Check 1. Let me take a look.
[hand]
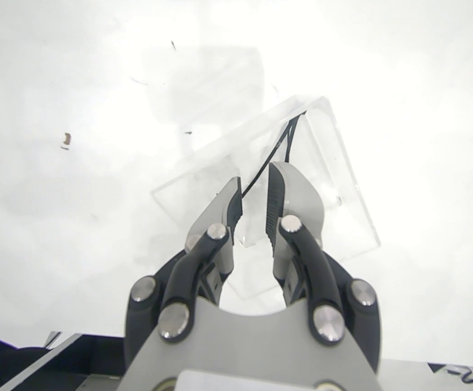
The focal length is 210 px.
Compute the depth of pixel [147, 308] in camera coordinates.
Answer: 72 millimeters, roughly.
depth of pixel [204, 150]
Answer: The depth is 133 millimeters.
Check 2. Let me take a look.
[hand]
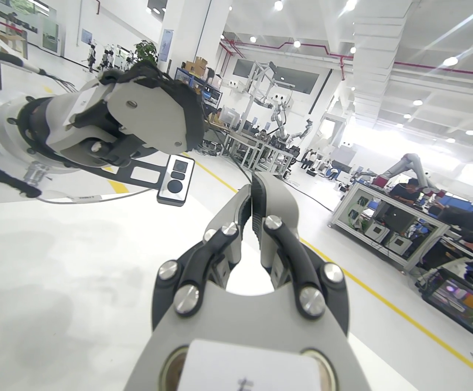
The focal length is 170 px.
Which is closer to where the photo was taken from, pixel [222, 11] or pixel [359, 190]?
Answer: Pixel [359, 190], I think.
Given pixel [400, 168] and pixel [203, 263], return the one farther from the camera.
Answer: That would be pixel [400, 168].
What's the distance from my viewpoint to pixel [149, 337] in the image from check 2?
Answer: 247 millimeters from the camera.
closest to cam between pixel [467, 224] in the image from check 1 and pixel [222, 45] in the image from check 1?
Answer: That's pixel [222, 45] in the image from check 1.
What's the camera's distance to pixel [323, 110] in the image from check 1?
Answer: It's about 116 millimeters away.
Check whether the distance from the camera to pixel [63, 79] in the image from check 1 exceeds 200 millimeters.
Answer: No
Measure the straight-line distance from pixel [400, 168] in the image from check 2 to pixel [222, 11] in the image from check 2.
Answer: I'd say 5479 millimeters.
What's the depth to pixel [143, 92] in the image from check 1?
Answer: Close to 118 millimeters.
